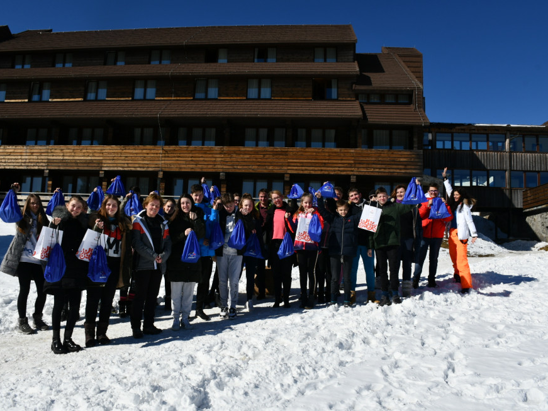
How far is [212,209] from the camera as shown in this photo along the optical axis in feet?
20.4

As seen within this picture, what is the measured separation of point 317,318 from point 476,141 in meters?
24.0

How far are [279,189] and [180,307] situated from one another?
16370mm

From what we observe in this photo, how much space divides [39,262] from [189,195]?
85.0 inches

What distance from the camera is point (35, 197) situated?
5.57m

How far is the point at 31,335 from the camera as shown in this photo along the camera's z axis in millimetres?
5241

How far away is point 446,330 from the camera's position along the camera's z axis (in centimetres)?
513

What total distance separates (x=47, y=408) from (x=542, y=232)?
26.3 meters

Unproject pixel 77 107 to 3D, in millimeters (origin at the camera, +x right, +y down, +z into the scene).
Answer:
(-10994, -5495, 22535)

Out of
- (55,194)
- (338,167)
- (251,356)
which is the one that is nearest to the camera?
(251,356)

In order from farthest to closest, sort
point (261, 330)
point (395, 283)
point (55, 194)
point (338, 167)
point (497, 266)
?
point (338, 167), point (497, 266), point (55, 194), point (395, 283), point (261, 330)

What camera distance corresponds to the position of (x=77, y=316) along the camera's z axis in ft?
15.6

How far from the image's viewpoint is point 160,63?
2443 cm

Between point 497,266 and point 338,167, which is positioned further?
point 338,167

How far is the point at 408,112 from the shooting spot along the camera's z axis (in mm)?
22164

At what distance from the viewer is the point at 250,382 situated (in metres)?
3.56

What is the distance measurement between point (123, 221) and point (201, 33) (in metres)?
23.3

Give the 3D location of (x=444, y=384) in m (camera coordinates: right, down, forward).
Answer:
(1.47, 1.55, 3.58)

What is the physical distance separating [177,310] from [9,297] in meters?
3.42

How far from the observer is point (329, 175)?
21.7 meters

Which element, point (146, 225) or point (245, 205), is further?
point (245, 205)

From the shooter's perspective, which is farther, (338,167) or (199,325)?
(338,167)

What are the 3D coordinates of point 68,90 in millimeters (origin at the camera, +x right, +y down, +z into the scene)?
(-12080, -6722, 23610)
